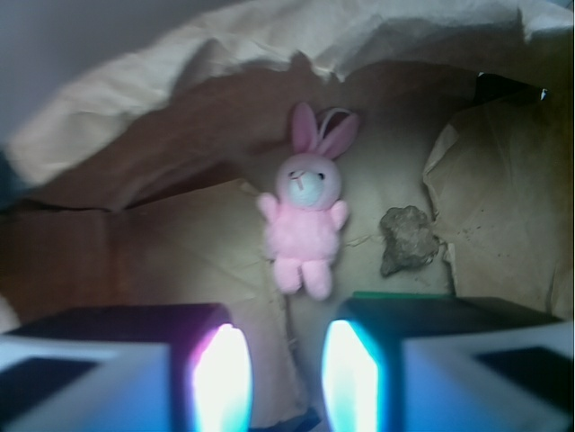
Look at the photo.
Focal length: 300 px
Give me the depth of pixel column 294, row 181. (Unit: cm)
16.1

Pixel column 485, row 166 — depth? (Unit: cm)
17.3

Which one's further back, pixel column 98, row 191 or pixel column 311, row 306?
pixel column 311, row 306

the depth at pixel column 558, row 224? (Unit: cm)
15.9

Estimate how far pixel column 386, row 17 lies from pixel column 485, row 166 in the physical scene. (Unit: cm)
13.7

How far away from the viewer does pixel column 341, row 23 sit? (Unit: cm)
8.1

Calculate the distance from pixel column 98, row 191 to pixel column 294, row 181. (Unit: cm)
10.0

